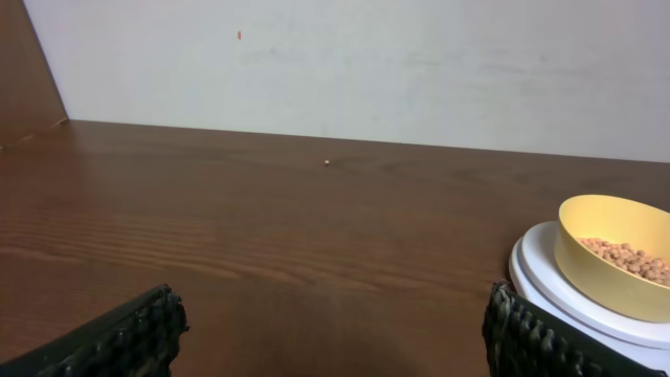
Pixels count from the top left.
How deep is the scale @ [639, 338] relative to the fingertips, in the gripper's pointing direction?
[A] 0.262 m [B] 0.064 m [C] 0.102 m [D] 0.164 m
C
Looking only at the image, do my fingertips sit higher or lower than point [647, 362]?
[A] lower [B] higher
B
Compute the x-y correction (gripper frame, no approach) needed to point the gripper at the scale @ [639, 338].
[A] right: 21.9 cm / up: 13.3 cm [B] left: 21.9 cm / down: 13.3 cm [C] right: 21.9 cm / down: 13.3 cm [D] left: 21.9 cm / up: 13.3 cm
C
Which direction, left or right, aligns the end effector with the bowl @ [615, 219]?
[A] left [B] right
B
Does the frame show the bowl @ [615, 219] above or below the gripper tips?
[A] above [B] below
A
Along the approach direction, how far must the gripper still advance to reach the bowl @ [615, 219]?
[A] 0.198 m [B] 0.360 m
A
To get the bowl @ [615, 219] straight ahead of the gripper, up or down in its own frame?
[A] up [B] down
B
